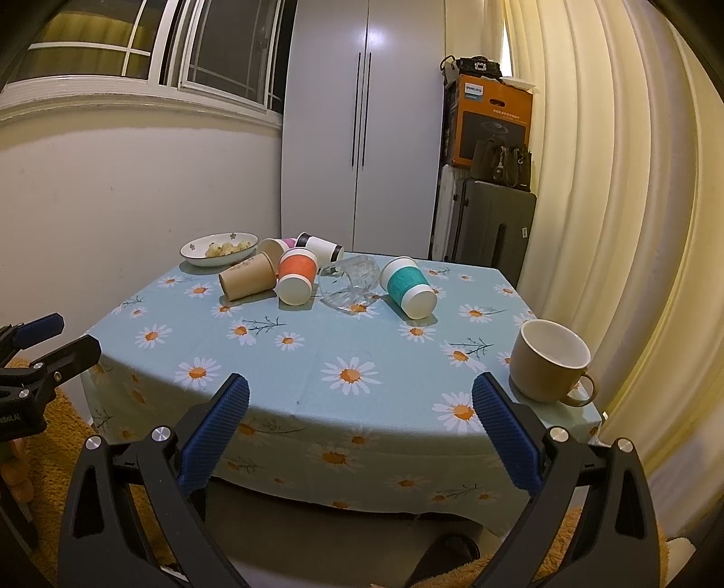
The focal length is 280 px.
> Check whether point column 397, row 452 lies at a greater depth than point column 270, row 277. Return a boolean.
False
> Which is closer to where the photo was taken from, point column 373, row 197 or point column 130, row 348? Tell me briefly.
Should be point column 130, row 348.
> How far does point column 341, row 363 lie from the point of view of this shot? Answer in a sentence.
Point column 341, row 363 sits about 331 mm away.
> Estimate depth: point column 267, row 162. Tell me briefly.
1501 mm or so.
